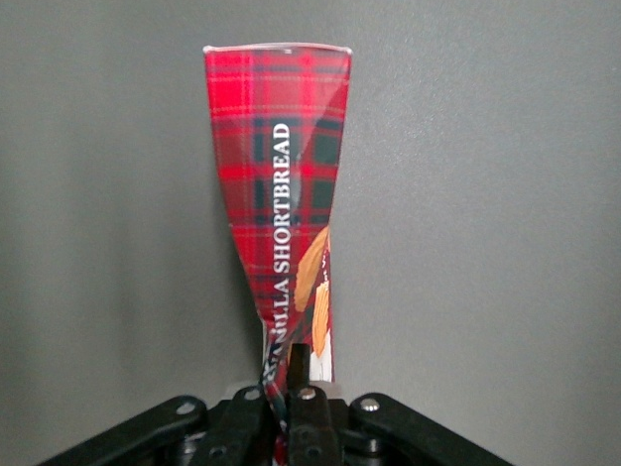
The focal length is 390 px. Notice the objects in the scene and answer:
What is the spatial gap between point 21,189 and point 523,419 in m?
0.359

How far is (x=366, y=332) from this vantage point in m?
0.250

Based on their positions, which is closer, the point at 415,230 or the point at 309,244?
the point at 309,244

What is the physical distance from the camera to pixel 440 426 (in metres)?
0.098

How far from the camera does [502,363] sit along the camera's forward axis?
0.836 feet

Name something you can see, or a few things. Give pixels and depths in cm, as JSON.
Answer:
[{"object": "red cookie box", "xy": [282, 193], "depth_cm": 11.5}]

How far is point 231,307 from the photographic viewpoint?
0.807 feet

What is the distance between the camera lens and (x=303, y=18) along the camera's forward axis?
0.223 m

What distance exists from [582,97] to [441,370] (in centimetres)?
19.2

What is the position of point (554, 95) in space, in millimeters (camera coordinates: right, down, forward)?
(148, -83, 232)

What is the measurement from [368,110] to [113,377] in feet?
0.773

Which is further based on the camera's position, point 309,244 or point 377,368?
point 377,368

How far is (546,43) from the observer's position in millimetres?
228

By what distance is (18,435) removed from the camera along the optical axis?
255mm

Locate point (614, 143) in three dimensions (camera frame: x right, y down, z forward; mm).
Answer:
(189, -56, 236)

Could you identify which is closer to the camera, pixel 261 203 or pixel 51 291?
pixel 261 203

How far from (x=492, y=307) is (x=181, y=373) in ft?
0.685

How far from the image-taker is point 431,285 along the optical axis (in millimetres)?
246
